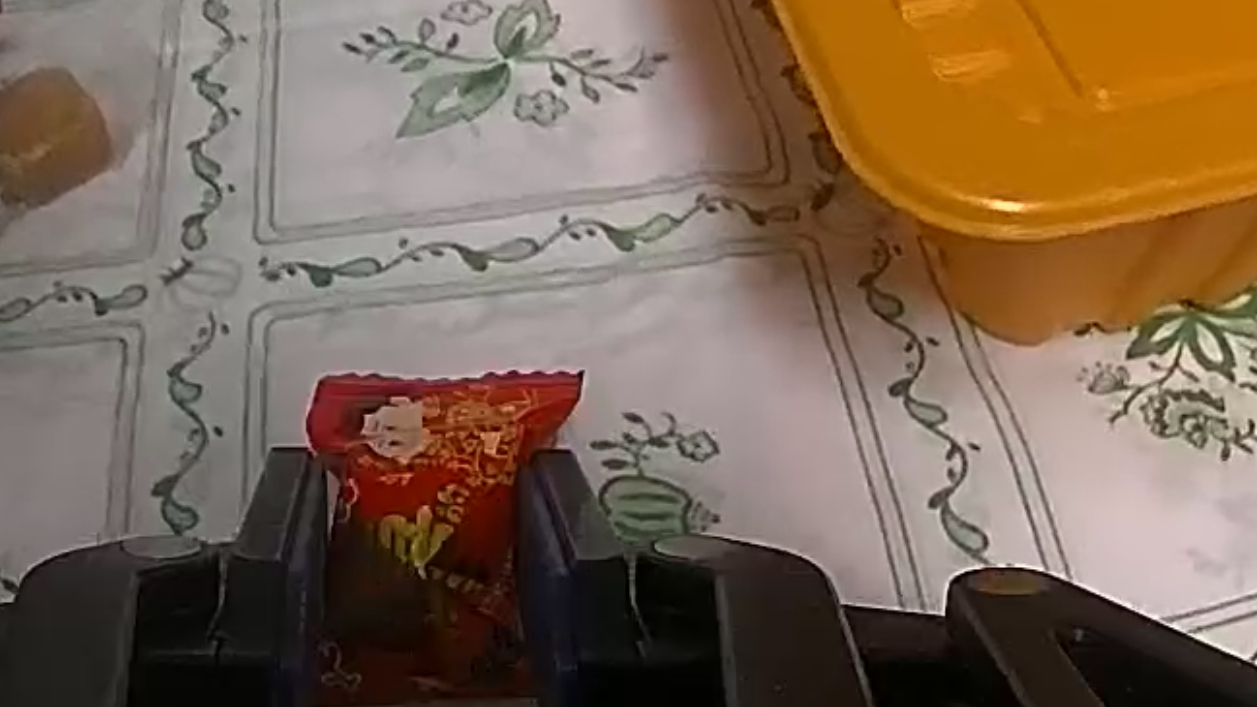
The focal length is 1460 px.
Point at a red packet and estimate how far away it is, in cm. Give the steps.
Pixel: (417, 454)
Edge pixels: (443, 381), (446, 697)
Apparent size = sqrt((446 - 443)^2 + (697 - 381)^2) = 316 px
Actual size: about 3.2 cm
Distance from the camera = focal length * actual size / apparent size = 1460 * 3.2 / 316 = 14.8 cm
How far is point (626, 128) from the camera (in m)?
0.234
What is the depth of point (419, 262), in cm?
21.9
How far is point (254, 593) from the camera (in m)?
0.096
